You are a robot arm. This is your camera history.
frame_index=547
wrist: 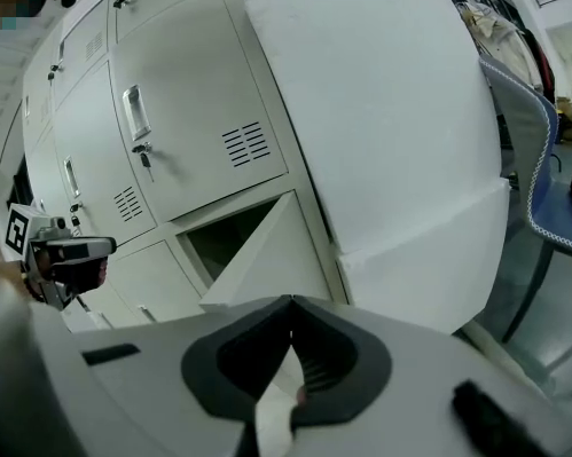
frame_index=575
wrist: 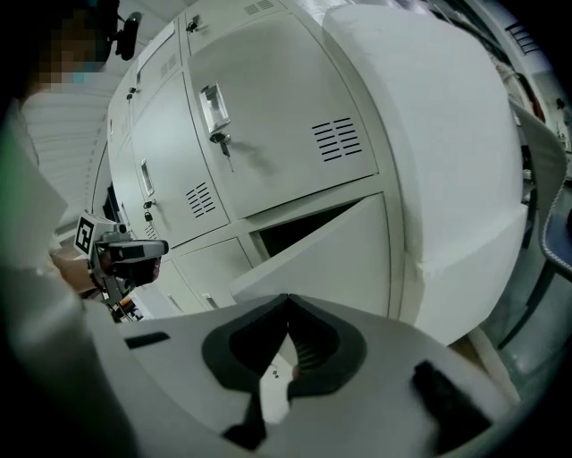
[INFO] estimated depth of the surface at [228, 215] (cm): 26.3
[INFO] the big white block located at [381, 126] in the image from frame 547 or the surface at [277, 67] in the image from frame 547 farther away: big white block located at [381, 126] in the image from frame 547
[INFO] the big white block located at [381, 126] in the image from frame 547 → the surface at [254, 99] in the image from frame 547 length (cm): 21.8
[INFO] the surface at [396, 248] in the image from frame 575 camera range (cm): 22.2
